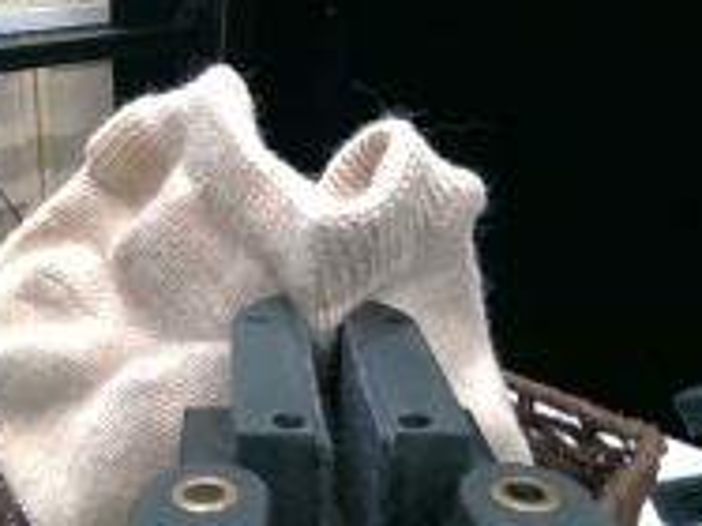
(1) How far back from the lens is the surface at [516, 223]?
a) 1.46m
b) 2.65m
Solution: a)
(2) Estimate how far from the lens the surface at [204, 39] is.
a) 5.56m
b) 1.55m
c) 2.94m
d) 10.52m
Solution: b)
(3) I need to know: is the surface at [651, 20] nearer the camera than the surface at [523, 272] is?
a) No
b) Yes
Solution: b)
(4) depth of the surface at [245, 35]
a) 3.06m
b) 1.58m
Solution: b)
